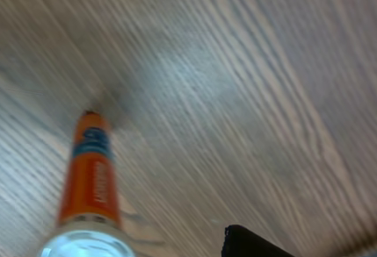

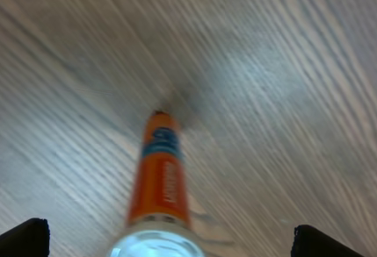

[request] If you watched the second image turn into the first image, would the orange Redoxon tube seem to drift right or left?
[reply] left
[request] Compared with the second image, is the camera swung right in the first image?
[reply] yes
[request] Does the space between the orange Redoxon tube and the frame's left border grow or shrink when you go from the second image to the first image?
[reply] shrink
